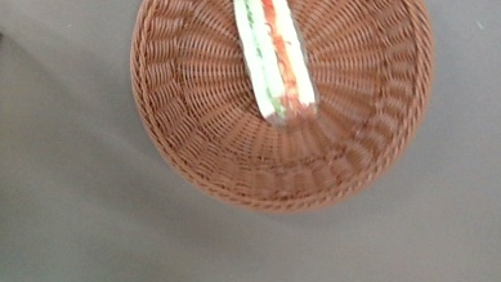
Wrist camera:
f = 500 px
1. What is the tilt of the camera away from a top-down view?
16°.
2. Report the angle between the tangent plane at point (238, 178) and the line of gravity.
38°.
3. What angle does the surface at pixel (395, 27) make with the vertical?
30°.
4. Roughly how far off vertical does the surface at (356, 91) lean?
88°.
